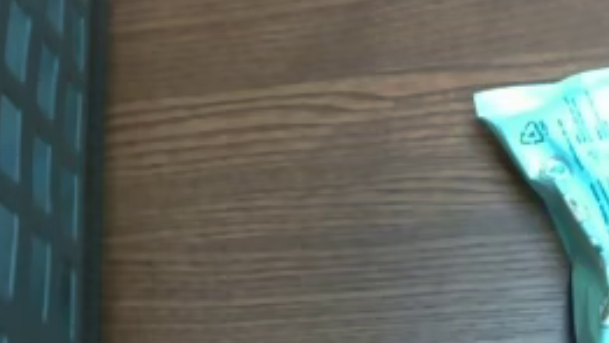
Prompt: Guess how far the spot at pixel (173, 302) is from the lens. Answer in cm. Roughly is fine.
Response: 31 cm.

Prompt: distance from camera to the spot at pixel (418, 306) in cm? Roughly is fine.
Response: 28 cm.

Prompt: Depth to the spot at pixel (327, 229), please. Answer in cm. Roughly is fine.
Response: 31 cm.

